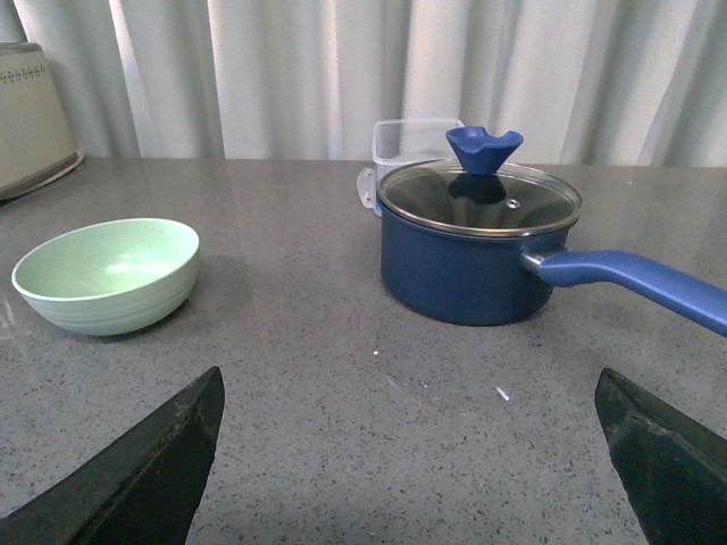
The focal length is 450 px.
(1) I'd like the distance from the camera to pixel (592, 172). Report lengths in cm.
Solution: Roughly 71.7 cm.
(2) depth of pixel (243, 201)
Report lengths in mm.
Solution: Roughly 613 mm.
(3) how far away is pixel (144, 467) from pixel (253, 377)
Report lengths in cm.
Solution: Roughly 25.9 cm.
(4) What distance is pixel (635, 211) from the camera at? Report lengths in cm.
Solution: Roughly 58.7 cm.
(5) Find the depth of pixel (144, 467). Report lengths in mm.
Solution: Roughly 70 mm.
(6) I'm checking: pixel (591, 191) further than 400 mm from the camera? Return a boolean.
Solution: True
